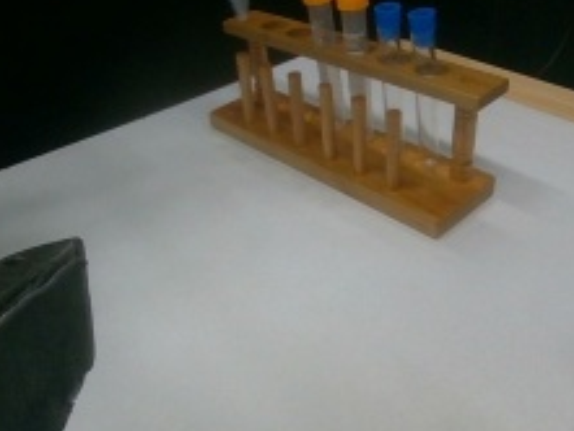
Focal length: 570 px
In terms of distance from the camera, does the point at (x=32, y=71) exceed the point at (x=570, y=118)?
yes
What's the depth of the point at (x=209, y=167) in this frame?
45 cm
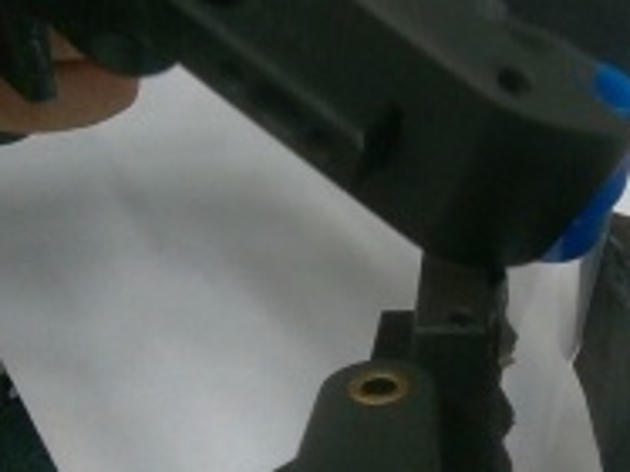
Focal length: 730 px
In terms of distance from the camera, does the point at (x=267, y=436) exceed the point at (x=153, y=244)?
no
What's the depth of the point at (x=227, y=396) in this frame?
23 cm
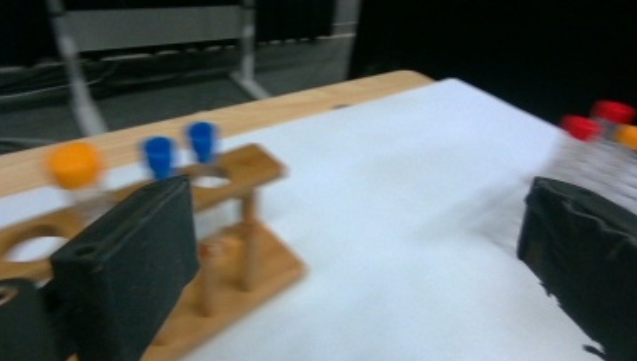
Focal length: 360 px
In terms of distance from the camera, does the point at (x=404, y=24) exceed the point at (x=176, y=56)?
no
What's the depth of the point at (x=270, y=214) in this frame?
32 cm
